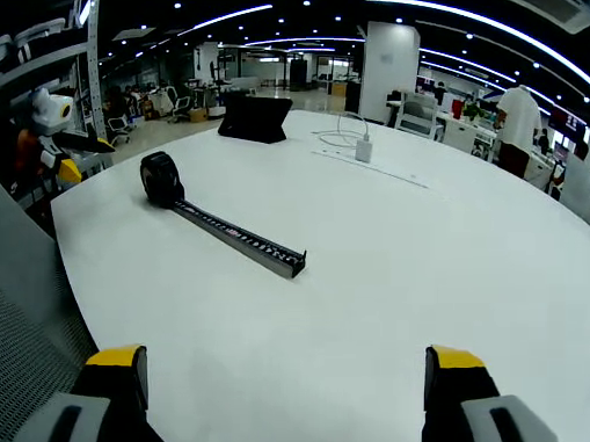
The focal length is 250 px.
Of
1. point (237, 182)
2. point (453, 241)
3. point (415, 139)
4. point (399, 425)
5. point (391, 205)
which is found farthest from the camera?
point (415, 139)

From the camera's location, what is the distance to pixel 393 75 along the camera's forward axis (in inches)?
179.68

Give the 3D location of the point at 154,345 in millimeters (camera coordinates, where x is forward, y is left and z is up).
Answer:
(176, 126, -112)

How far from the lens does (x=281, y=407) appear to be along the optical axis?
14.5cm

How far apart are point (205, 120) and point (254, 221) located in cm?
488.1

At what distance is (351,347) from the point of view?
19.2 centimetres

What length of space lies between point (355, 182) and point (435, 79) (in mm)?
6551

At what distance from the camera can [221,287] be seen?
243 millimetres

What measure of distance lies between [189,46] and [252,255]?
7.086 m

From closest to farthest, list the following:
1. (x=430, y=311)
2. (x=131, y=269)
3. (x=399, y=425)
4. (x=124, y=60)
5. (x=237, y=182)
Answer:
1. (x=399, y=425)
2. (x=430, y=311)
3. (x=131, y=269)
4. (x=237, y=182)
5. (x=124, y=60)

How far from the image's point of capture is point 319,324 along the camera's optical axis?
21.3 cm

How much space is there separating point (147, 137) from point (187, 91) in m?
1.540

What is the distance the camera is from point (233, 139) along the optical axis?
0.698 meters

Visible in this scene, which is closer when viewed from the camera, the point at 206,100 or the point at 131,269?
the point at 131,269

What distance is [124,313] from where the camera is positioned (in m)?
0.198

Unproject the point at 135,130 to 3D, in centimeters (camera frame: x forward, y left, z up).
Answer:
(422.3, 338.2, 201.2)

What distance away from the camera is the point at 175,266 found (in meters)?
0.262

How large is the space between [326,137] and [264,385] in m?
0.720

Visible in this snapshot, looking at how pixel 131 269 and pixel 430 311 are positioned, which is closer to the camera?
pixel 430 311

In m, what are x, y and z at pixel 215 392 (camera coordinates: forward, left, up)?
(0.150, 0.060, -0.133)

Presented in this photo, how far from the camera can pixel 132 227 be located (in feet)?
1.051

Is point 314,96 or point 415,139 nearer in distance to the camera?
point 415,139

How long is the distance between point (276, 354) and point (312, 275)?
0.331ft
